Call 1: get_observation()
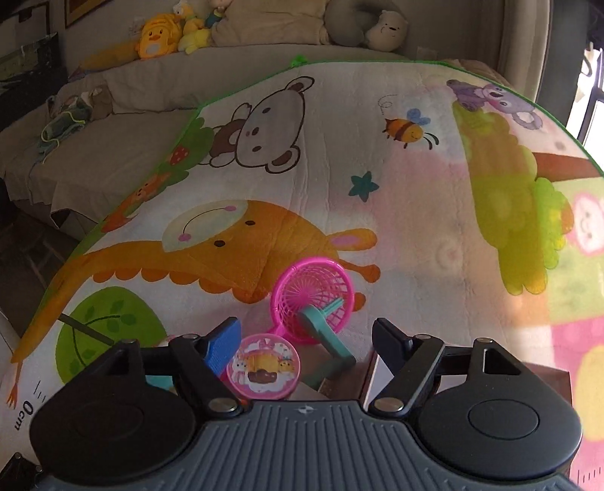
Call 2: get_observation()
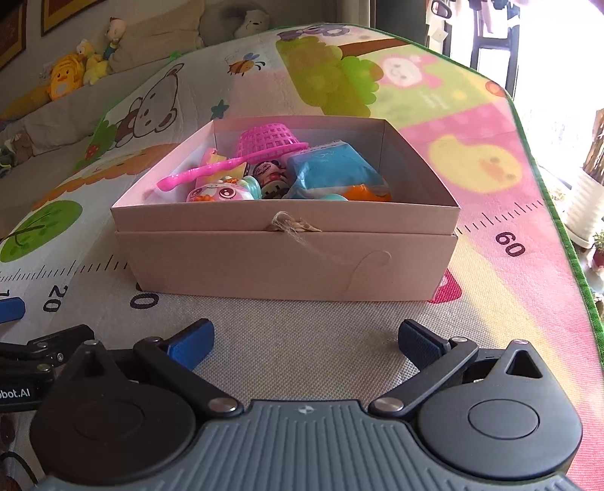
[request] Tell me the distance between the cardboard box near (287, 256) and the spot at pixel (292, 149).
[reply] 138 mm
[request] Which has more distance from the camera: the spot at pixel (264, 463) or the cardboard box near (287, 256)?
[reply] the cardboard box near (287, 256)
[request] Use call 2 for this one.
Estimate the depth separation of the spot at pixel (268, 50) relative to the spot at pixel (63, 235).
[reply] 217 mm
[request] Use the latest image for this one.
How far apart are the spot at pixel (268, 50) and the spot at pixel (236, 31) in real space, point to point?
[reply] 744 mm
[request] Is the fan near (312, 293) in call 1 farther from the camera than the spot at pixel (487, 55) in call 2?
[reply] no
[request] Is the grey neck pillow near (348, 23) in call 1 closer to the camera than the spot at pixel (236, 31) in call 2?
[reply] yes
